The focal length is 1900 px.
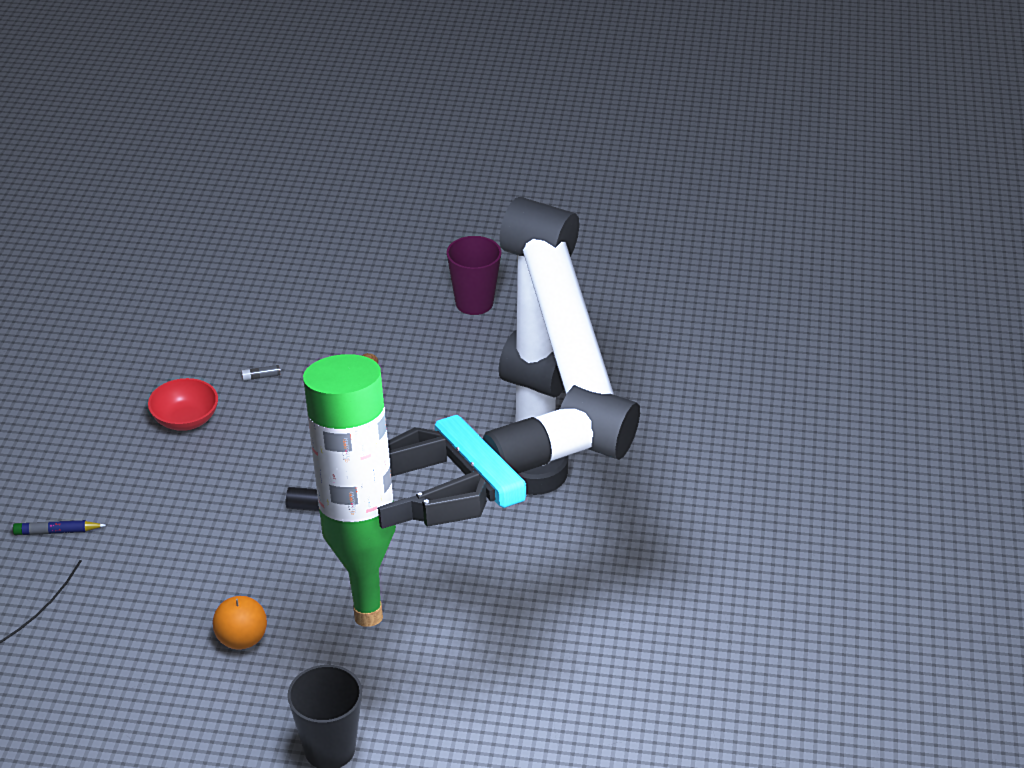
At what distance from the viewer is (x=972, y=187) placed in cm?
289.6

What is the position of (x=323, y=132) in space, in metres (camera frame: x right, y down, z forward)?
(-0.297, -0.396, 3.000)

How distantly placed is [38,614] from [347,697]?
41.5 centimetres

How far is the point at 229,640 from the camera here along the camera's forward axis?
2.16 metres

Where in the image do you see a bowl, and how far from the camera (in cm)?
[183, 403], 250.2 cm

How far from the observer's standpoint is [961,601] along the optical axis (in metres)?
2.25

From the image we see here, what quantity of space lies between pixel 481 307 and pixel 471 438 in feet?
2.16

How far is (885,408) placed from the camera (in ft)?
8.23

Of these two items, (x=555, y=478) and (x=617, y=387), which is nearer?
(x=555, y=478)

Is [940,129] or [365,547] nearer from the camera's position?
[365,547]

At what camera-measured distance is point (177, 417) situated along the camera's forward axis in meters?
2.48

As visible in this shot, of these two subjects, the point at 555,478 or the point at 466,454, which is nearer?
the point at 466,454

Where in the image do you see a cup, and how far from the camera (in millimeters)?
(326, 714), 2082 millimeters

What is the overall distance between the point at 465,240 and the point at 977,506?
782 mm

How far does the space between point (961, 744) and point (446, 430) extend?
664 mm

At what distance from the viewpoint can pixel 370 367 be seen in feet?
6.14

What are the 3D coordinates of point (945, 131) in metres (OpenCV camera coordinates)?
(0.686, -0.400, 3.013)

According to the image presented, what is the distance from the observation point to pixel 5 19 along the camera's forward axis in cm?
325.8

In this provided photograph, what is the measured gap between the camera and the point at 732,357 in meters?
2.59
